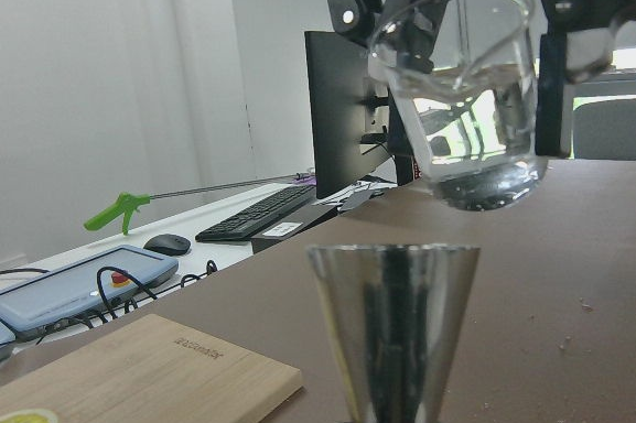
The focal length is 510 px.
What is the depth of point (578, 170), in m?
1.15
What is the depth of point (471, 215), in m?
0.91
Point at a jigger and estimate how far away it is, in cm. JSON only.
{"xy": [392, 299], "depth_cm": 12.5}
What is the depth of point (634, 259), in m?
0.66
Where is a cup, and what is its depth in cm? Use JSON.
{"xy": [452, 54], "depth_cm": 16.5}
